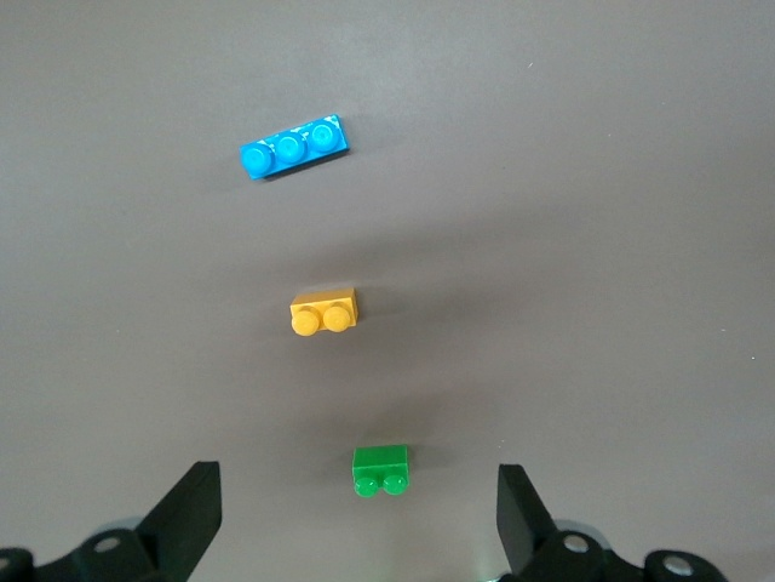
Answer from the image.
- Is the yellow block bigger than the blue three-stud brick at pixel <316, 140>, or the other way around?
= blue three-stud brick
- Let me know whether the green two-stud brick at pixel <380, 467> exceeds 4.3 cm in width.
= Yes.
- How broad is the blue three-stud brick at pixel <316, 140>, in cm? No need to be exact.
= 3
